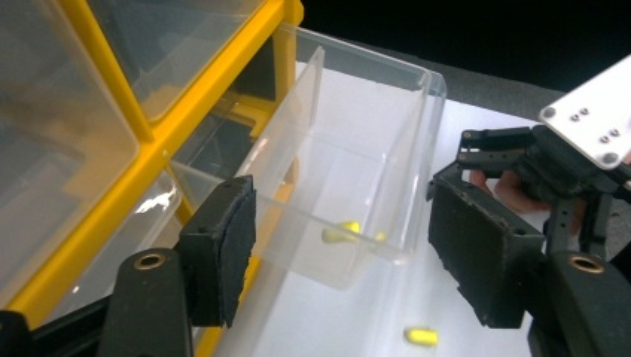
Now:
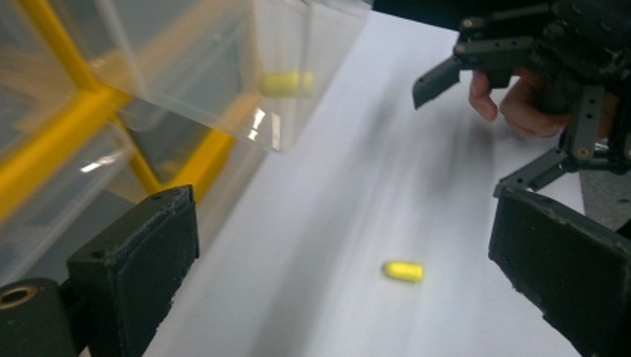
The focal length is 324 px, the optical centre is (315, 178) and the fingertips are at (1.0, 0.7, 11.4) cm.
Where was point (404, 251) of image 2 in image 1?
[421, 319]
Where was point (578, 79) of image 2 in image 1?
[554, 192]
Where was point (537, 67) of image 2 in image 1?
[524, 176]
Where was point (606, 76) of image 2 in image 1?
[574, 194]
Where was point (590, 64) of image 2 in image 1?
[561, 183]
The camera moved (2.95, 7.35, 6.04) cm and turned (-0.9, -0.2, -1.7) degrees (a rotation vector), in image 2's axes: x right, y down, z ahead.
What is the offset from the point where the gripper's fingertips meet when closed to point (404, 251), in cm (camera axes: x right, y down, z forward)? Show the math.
Same point in image 1: (421, 319)
Lens distortion: small
With the camera's turn undone = (421, 319) rotated by (0.9, 0.2, 1.7) degrees = (417, 316)
Parallax in y = 316 − 251 = 65 px
Pixels from centre = 316 − 178 = 138 px
Depth = (focal length × move down − pixels from centre × move ahead) / parallax = (324 × 7.35 − 138 × 6.04) / 65 = (2381.4 − 833.52) / 65 = 1547.88 / 65 = 23.8 cm
Right of the camera = (x − centre x) × depth / focal length = (404 − 315) × 23.8 / 324 = 6.5 cm
Down from the camera = (y − centre y) × depth / focal length = (251 − 178) × 23.8 / 324 = 5.4 cm
From the fingertips = (right, down, depth) − fingertips = (6.5, 5.4, 23.8) − (1.0, 0.7, 11.4) = (5.5, 4.7, 12.4) cm
Between the fingers? no
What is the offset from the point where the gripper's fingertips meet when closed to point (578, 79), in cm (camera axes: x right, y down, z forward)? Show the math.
Same point in image 1: (554, 192)
Lens distortion: small
With the camera's turn undone = (554, 192) rotated by (0.9, 0.2, 1.7) degrees = (555, 194)
Parallax in y = 194 − 79 = 115 px
Pixels from centre = 194 − 178 = 16 px
Depth = (focal length × move down − pixels from centre × move ahead) / parallax = (324 × 7.35 − 16 × 6.04) / 115 = (2381.4 − 96.64) / 115 = 2284.76 / 115 = 19.9 cm
Right of the camera = (x − centre x) × depth / focal length = (578 − 315) × 19.9 / 324 = 16.2 cm
Down from the camera = (y − centre y) × depth / focal length = (79 − 178) × 19.9 / 324 = -6.1 cm
From the fingertips = (right, down, depth) − fingertips = (16.2, -6.1, 19.9) − (1.0, 0.7, 11.4) = (15.2, -6.8, 8.5) cm
Between the fingers? no
